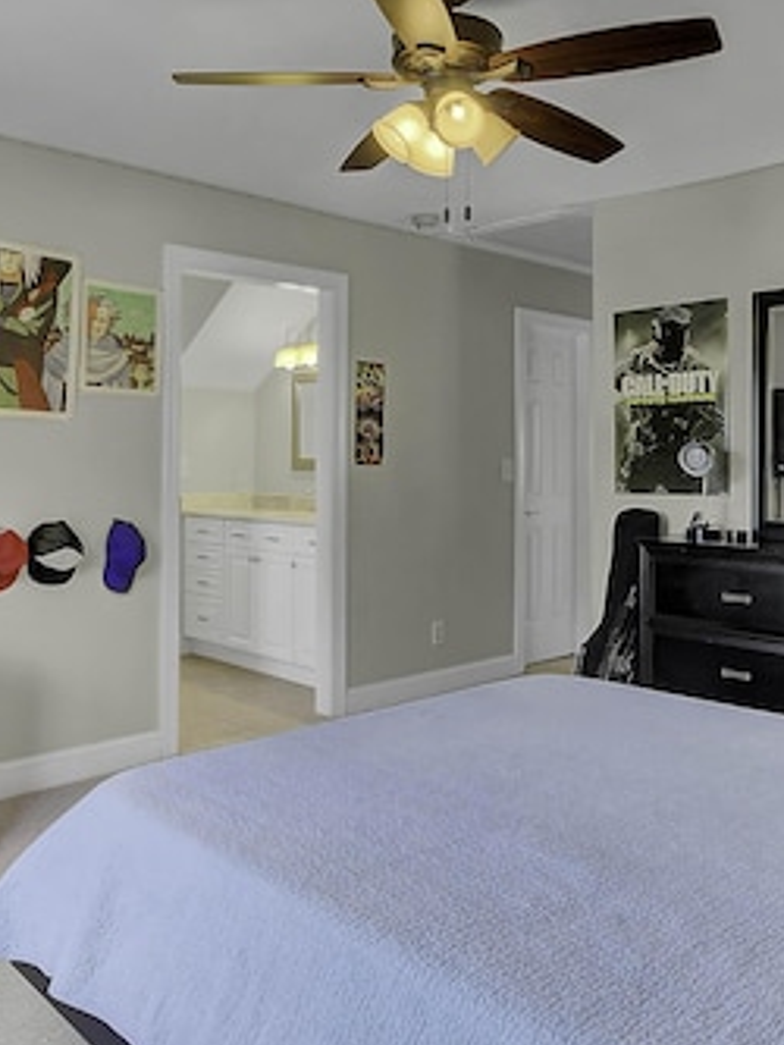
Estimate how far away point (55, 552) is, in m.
3.723
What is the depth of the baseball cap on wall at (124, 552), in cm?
391.8
